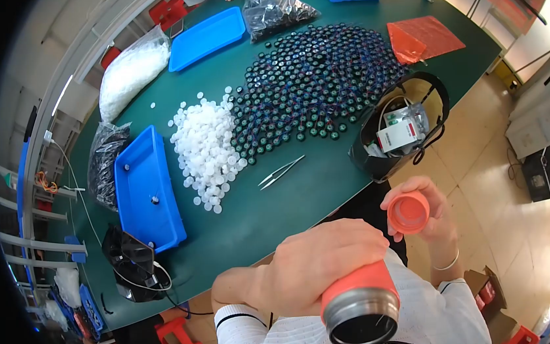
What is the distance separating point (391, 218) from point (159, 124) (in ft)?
2.305

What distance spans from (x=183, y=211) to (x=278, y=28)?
62.9 cm

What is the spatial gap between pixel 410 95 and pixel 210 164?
0.486 m

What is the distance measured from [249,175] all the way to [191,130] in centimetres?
21.4

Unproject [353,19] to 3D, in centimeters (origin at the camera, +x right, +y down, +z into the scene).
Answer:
(24.7, -51.3, 49.3)

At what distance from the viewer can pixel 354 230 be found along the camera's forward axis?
0.451ft

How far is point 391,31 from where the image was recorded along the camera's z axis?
0.434 meters

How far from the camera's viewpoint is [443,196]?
7.35 inches

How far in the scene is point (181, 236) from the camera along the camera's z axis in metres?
0.450

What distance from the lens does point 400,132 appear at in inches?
11.20

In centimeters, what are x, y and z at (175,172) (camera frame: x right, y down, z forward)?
(-28.6, 0.4, 52.6)

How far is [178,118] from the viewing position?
570mm

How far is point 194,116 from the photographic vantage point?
533 millimetres

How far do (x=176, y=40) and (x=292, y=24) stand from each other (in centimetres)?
54.2

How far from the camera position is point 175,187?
51.8 cm

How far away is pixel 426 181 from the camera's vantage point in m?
0.185

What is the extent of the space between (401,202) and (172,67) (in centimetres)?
81.3

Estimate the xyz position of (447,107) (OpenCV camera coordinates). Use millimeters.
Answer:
(302, -114, 245)
